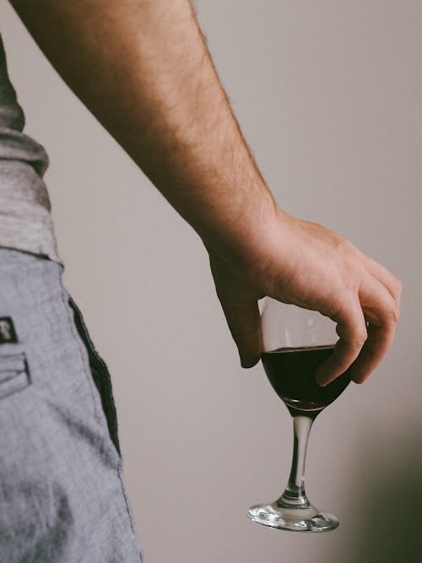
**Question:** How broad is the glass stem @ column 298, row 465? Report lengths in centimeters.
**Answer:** Approximately 0.9 cm.

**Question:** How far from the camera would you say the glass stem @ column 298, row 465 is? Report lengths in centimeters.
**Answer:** Approximately 75.1 cm.

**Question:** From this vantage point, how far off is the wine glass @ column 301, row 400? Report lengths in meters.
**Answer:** Roughly 0.754 m.

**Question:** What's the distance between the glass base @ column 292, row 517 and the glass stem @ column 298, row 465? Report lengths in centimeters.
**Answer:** Estimated: 3.6 cm.

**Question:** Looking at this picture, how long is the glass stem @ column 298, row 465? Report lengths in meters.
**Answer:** Probably 0.065 m.

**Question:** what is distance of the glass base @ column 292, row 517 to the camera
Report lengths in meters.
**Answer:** Roughly 0.742 m.

